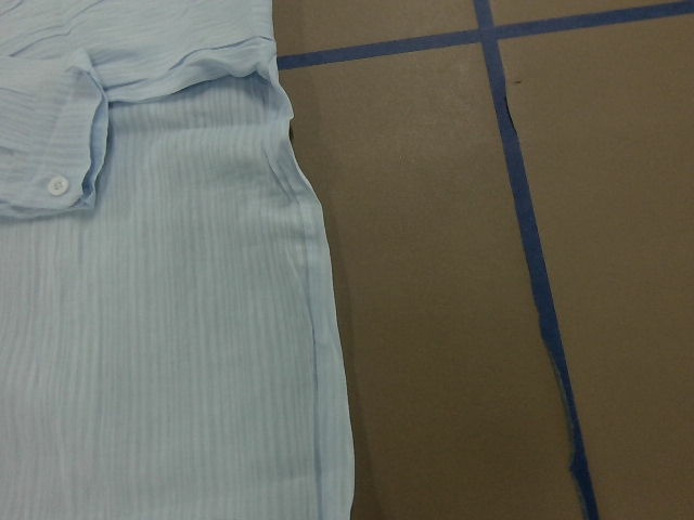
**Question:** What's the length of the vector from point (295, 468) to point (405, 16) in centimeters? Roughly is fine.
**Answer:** 28 cm.

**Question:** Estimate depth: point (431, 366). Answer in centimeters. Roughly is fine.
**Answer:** 26 cm.

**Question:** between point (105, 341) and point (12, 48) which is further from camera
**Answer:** Point (12, 48).

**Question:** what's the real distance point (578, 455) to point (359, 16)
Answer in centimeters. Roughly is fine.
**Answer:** 29 cm.

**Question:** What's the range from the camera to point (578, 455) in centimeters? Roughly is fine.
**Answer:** 25 cm.

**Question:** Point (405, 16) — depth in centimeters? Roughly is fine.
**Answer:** 33 cm.

